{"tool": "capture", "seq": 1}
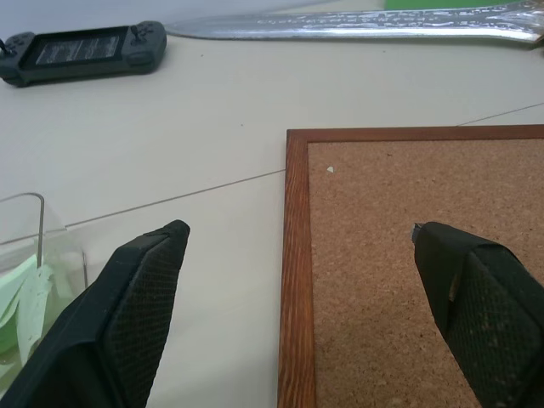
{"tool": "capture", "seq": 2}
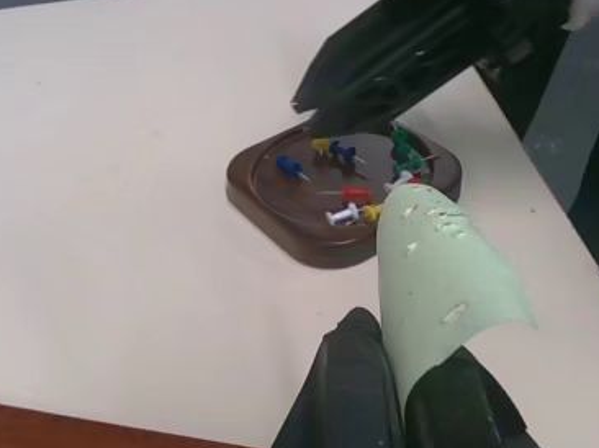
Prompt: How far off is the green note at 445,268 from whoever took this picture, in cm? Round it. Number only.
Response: 8

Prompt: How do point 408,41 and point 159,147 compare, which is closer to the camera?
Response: point 408,41

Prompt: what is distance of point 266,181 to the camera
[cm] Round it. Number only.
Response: 29

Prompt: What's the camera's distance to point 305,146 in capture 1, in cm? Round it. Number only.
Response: 28

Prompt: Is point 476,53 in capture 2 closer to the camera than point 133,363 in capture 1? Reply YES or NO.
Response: NO

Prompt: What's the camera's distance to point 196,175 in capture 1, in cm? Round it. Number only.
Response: 28

